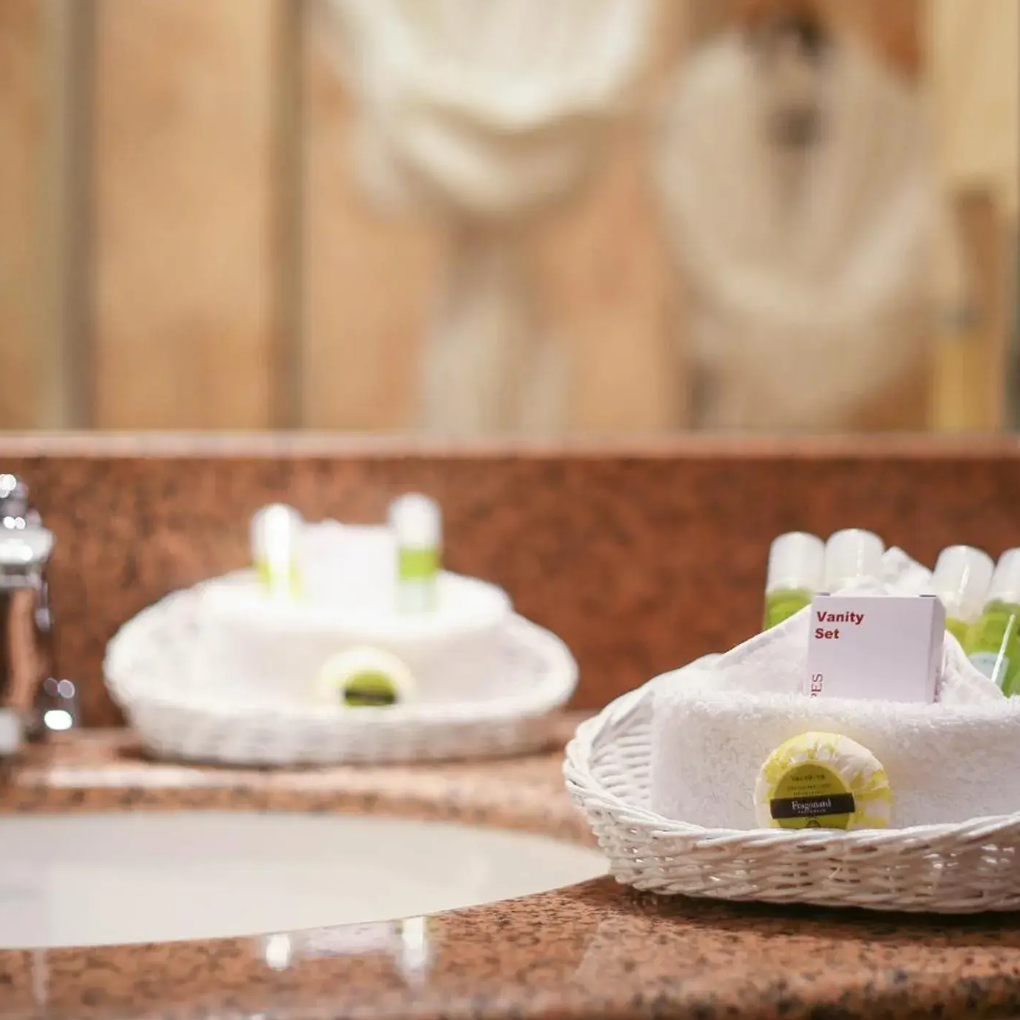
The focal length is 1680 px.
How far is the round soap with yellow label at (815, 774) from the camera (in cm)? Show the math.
Edges: (756, 780), (889, 780)
Actual size ≈ 5.6 cm
Size in pixels = 889 - 756 = 133 px
Depth = focal length × actual size / size in pixels = 1680 × 5.6 / 133 = 70.7 cm
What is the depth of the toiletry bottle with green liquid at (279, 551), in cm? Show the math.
Edges: (279, 503), (274, 596)
Actual size ≈ 6.5 cm
Size in pixels = √((279 - 274)² + (596 - 503)²) = 93 px
Depth = focal length × actual size / size in pixels = 1680 × 6.5 / 93 = 117.4 cm
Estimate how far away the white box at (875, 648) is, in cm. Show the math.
Edges: (808, 648), (942, 648)
Actual size ≈ 5.9 cm
Size in pixels = 942 - 808 = 134 px
Depth = focal length × actual size / size in pixels = 1680 × 5.9 / 134 = 74.0 cm
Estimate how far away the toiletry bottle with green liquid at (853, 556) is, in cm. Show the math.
Edges: (853, 528), (853, 591)
Actual size ≈ 3.3 cm
Size in pixels = 591 - 528 = 63 px
Depth = focal length × actual size / size in pixels = 1680 × 3.3 / 63 = 88.0 cm
